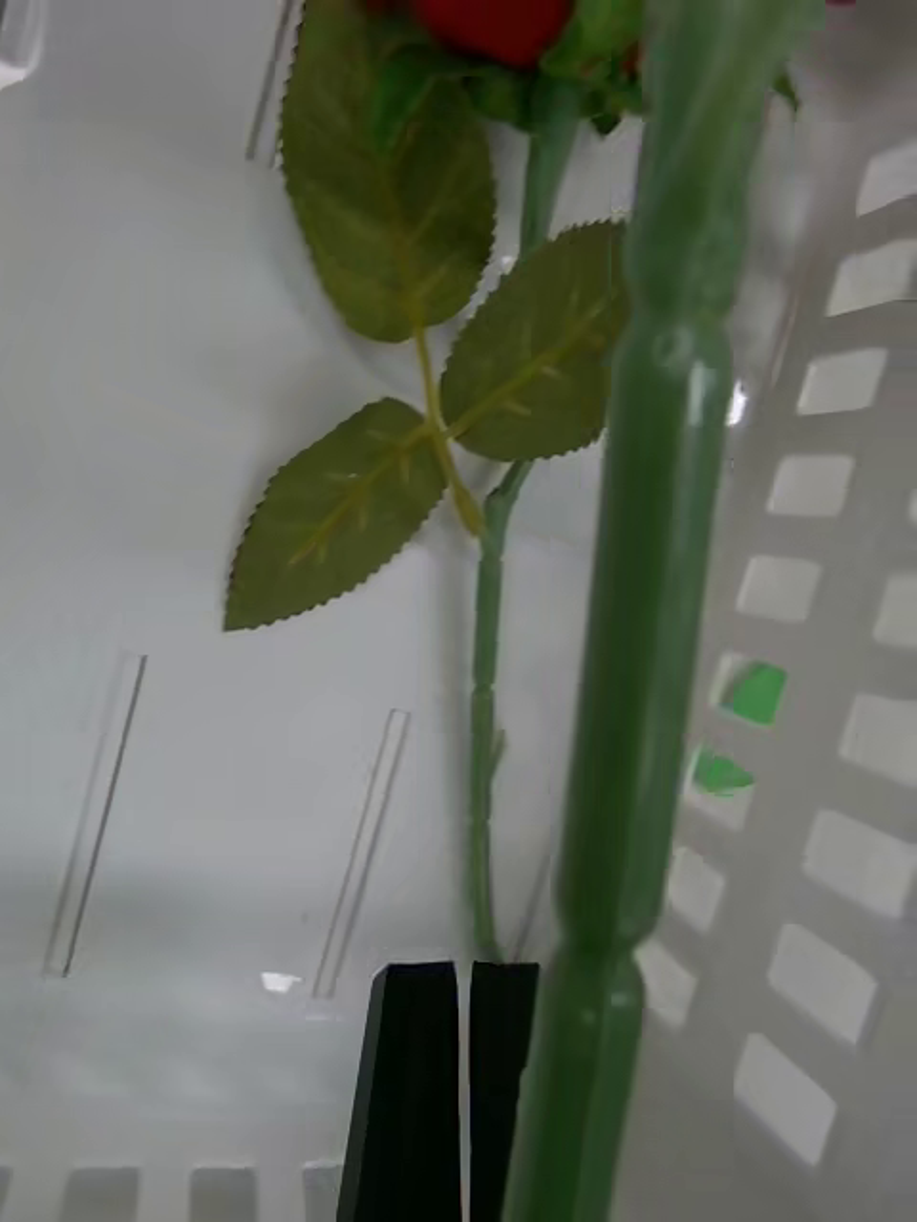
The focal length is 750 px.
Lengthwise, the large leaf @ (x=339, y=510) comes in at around 5.3 centimeters.
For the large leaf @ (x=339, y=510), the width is 2.9 centimeters.
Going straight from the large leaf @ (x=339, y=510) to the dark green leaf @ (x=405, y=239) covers 5.6 centimeters.
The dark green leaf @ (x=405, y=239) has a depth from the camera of 15.1 centimeters.
